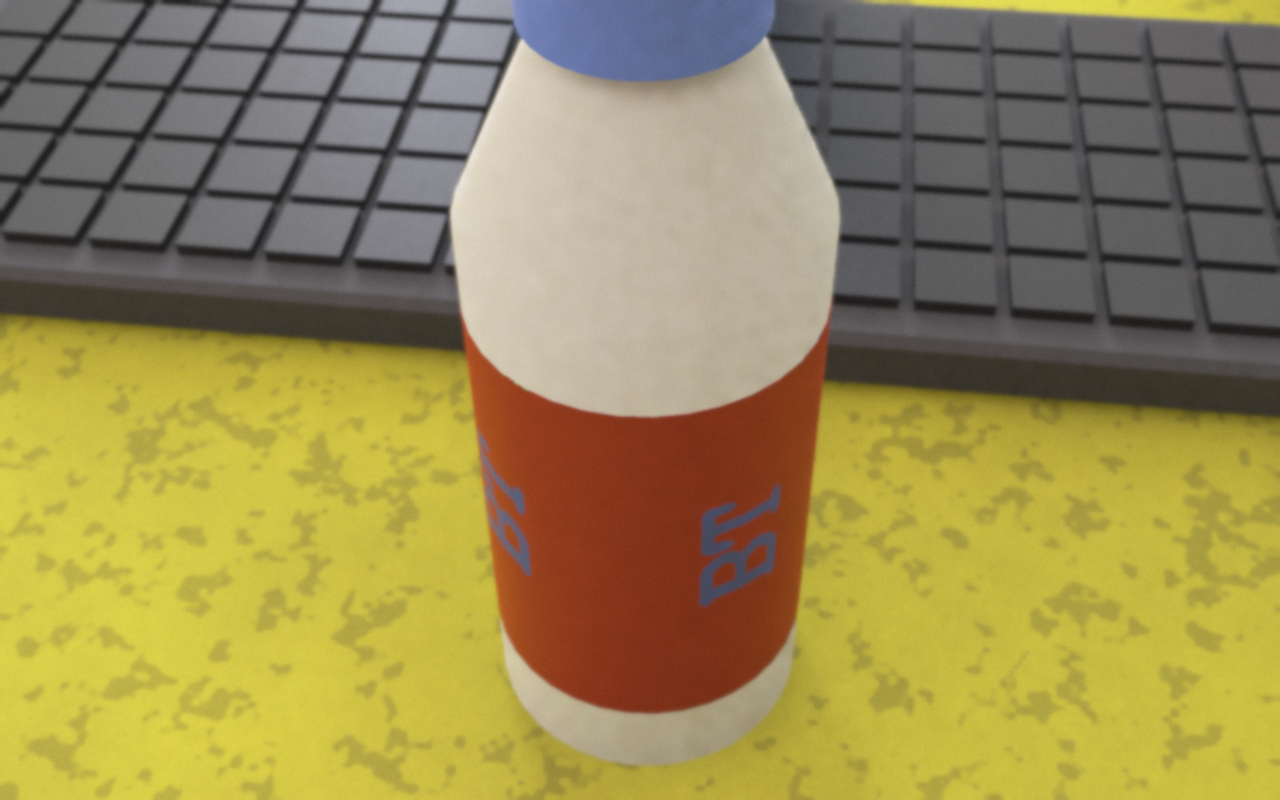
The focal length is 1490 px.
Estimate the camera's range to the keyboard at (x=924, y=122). 33.7 cm.
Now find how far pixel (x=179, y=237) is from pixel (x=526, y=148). 16.1 cm.
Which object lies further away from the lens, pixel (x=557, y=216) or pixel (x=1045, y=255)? Pixel (x=1045, y=255).
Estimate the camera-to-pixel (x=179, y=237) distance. 31.0 cm.
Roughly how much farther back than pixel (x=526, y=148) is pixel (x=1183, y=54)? 18.4 cm.
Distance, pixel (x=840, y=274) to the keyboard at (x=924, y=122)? 5.8 cm.
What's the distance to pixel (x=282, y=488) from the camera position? 28.3 cm.
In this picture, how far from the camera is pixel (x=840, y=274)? 29.9 cm.
